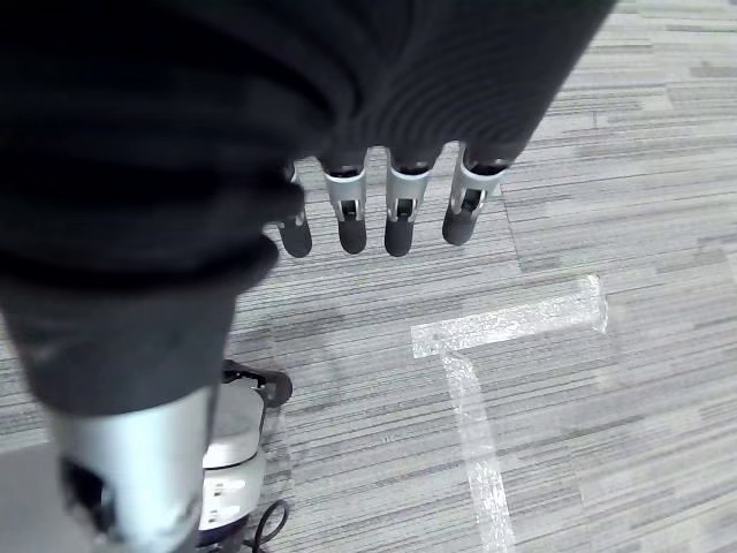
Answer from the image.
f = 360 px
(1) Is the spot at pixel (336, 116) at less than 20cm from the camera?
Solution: yes
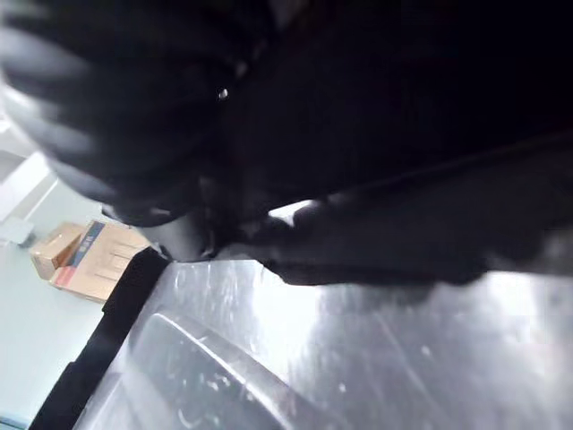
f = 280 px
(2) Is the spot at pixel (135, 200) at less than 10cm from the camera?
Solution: yes
